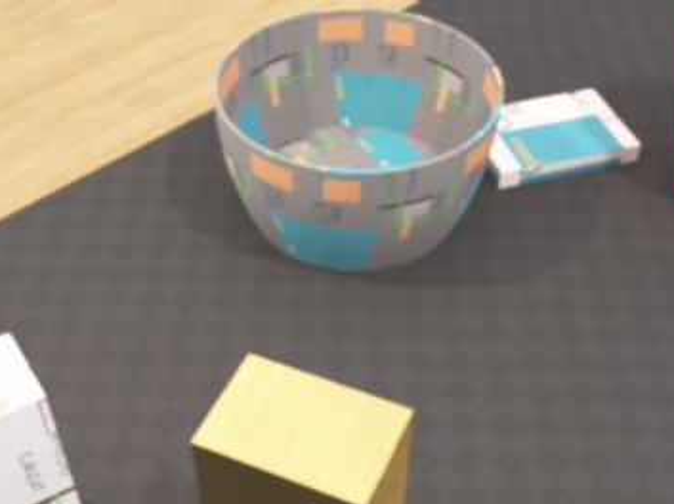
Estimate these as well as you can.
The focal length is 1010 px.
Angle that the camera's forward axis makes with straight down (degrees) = 47
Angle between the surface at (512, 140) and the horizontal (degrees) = 0
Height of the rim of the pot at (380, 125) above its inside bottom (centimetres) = 7
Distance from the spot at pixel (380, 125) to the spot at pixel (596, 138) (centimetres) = 13
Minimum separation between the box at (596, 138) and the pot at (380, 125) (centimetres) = 2
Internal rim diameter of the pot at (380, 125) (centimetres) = 15
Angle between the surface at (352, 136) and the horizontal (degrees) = 1
